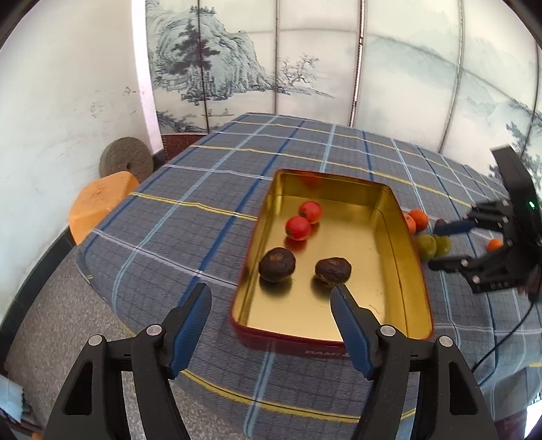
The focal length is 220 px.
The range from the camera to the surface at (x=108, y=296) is 21.2 centimetres.
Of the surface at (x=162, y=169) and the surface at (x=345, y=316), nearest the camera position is the surface at (x=345, y=316).
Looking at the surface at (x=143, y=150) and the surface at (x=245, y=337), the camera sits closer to the surface at (x=245, y=337).
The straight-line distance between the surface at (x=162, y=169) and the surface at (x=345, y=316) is 46.1 centimetres.
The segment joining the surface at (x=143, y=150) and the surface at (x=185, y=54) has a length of 79.0 centimetres.
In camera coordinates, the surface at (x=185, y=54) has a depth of 104.2 centimetres.
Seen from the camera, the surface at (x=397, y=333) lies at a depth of 6.6 centimetres.
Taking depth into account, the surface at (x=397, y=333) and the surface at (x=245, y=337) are 12.1 centimetres apart.
